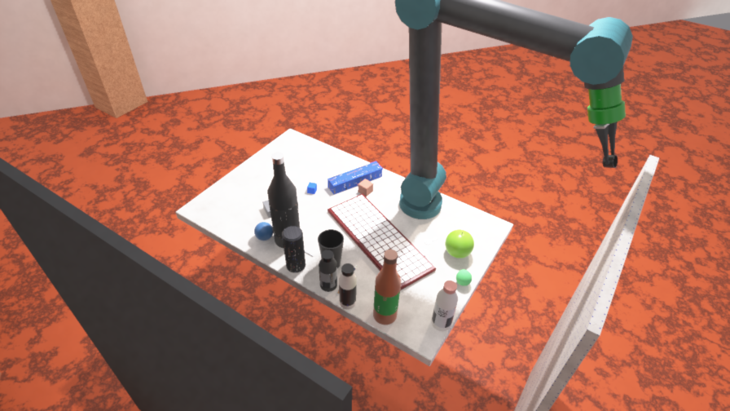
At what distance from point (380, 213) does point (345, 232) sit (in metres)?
0.13

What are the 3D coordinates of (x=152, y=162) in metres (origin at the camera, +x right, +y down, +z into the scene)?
(-1.189, -0.240, 2.687)

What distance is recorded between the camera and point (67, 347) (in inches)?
73.21

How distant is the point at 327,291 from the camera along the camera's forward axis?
1250mm

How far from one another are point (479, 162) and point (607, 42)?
1845 mm

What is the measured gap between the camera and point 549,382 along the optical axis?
0.96m

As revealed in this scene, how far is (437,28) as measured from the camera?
3.627 ft

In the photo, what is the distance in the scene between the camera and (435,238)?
1394mm

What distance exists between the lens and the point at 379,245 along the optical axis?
1.35 m

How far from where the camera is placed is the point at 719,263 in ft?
7.42

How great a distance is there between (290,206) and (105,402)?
3.642 feet

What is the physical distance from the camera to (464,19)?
41.12 inches

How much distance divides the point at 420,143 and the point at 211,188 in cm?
68.9

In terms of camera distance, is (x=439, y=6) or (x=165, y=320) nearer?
(x=165, y=320)

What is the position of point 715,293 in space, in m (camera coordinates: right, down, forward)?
(1.562, 0.390, 2.136)

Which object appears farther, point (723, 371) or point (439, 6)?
point (723, 371)

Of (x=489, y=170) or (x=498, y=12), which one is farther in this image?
(x=489, y=170)
